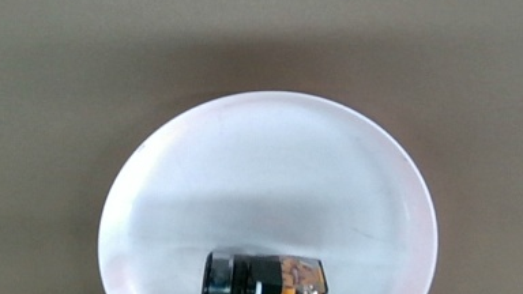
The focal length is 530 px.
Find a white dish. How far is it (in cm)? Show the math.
Location: (263, 172)
Edges: (98, 243), (436, 243)
Apparent size = 436 - 98 = 338 px
True size ≈ 18.4 cm
Distance from the camera = focal length × true size / apparent size = 530 × 18.4 / 338 = 28.9 cm
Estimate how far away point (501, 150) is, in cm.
29.7
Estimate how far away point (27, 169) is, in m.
0.290
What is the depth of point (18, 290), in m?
0.310
